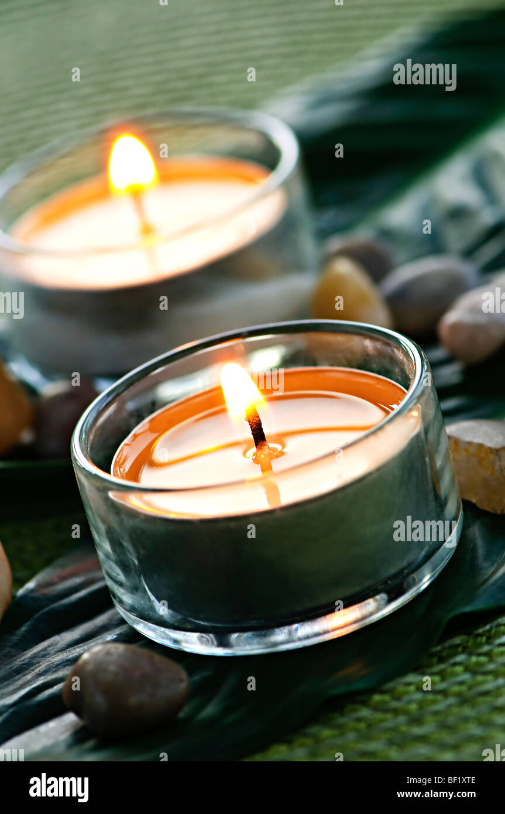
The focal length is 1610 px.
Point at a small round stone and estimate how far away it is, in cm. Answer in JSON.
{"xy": [124, 688], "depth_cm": 23.2}
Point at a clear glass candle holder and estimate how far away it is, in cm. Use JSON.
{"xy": [292, 539], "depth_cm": 23.3}
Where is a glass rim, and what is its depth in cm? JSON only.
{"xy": [222, 338], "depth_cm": 27.7}
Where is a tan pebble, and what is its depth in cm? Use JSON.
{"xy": [349, 294], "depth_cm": 33.1}
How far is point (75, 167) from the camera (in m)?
0.389
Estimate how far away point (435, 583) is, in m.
0.249
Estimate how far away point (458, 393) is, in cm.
31.0
